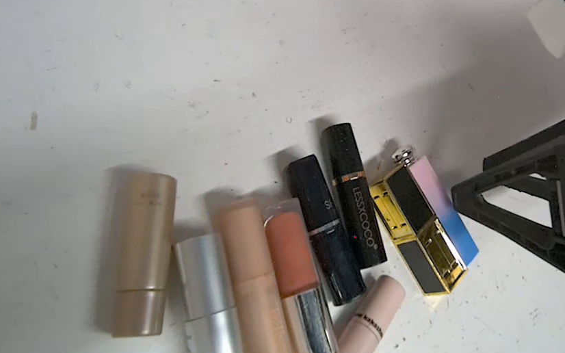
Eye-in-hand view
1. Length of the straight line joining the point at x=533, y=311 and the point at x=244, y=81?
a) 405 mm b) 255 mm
b
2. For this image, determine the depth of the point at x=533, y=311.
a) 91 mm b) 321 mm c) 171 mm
b
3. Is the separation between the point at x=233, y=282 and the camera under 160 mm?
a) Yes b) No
b
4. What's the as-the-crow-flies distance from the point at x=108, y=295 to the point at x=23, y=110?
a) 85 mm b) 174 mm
a
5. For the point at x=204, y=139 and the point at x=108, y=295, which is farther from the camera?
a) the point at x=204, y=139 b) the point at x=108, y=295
a
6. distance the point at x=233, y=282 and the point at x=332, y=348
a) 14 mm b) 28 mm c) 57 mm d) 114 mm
c
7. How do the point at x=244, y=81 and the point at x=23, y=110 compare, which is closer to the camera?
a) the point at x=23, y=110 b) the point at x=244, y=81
a
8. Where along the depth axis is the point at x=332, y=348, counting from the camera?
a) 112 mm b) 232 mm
b
